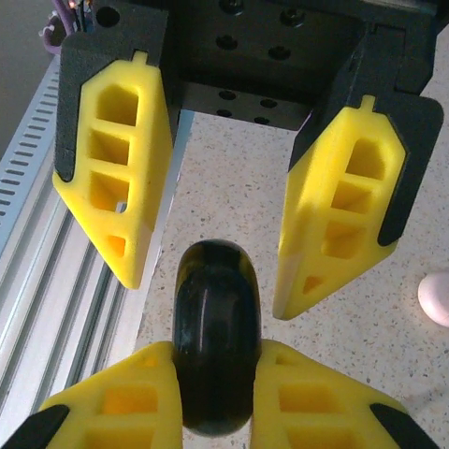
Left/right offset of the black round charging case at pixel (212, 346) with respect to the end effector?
Roughly 1mm to the left.
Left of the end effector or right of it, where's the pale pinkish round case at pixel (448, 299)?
Hmm, right.
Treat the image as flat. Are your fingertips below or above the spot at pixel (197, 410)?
In the image, the fingertips are above the spot at pixel (197, 410).
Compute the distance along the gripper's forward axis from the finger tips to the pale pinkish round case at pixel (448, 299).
175mm or so.
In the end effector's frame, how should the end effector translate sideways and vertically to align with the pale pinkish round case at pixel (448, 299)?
Shift 193mm to the right and 113mm down.
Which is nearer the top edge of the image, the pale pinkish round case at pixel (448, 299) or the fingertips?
The pale pinkish round case at pixel (448, 299) is nearer the top of the image than the fingertips.
